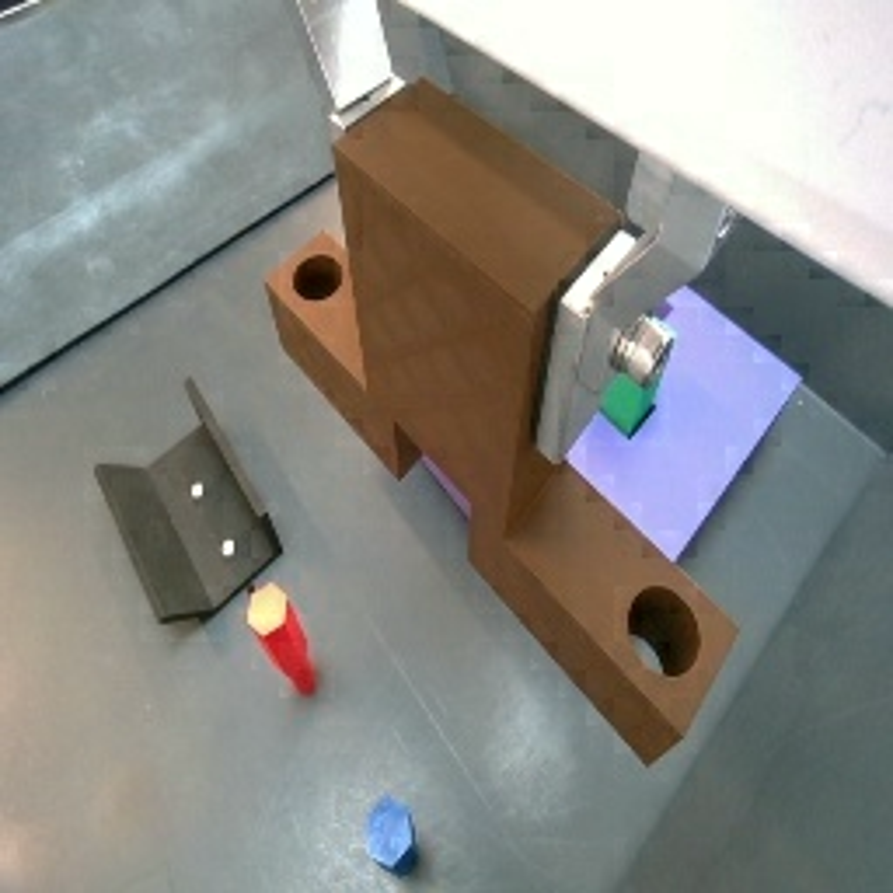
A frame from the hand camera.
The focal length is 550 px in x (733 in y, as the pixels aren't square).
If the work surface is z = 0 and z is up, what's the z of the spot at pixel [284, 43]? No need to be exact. It's 89 millimetres up.
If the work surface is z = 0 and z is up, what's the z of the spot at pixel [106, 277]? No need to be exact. It's 23 millimetres up.
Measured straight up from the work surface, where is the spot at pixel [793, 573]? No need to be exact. Its height is 0 millimetres.
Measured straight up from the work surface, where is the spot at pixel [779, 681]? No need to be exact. It's 22 millimetres up.
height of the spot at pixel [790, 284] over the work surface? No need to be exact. Its height is 49 millimetres.
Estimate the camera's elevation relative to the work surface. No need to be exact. The camera is at 374 millimetres.
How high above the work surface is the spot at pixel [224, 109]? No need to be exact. It's 71 millimetres up.
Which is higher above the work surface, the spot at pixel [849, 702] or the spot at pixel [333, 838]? The spot at pixel [849, 702] is higher.
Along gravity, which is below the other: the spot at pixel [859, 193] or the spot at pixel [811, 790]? The spot at pixel [811, 790] is lower.
